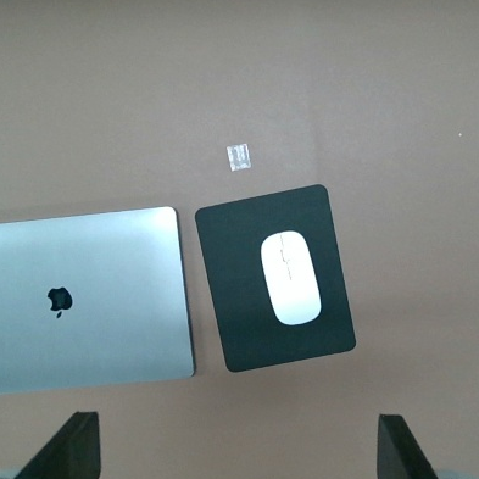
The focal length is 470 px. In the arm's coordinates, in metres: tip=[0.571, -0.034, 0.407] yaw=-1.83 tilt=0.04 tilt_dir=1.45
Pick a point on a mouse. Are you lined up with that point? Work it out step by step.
Mouse: at (290, 278)
Going straight down, the gripper lands at: (275, 265)
Gap right in the picture: about 0.019 m
Gap up in the picture: about -0.016 m
Picture right, in the arm's axes = (cos(yaw), sin(yaw)) = (cos(-1.83), sin(-1.83)) = (-0.256, -0.967)
Picture up, in the arm's axes = (-sin(yaw), cos(yaw)) = (0.967, -0.256)
Move = gap right * picture right + gap up * picture up = 0.019 * (-0.256, -0.967) + (-0.016) * (0.967, -0.256) = (-0.020, -0.014) m
Target = tip + move = (0.571, -0.034) + (-0.020, -0.014) = (0.551, -0.048) m
Length of the move = sqrt((-0.020)^2 + (-0.014)^2) = 0.024 m
Lined up (within 0.02 m)? 0.024 >= 0.02, so no
